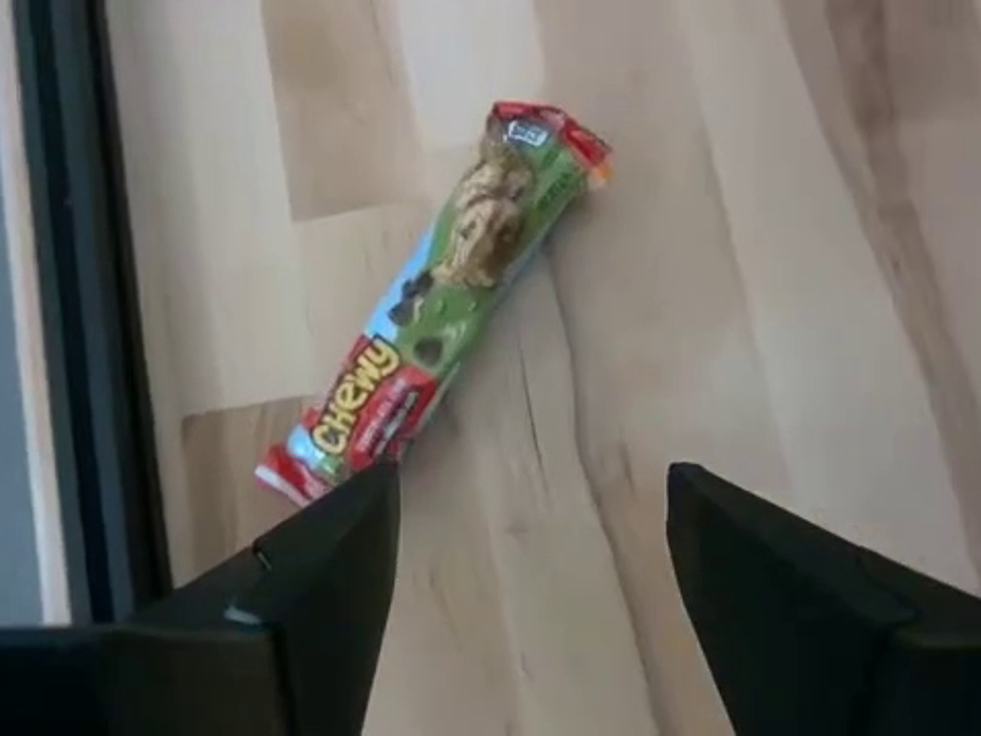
### Suppose the frame gets spun around a half turn. Would the black frame rail located at (70, 307) then be to the left or right of the lone granola bar located at (438, 307)?
right

### Would sliding the lone granola bar located at (438, 307) rightward in the image start closing the horizontal gap to the black frame rail located at (70, 307)?
no

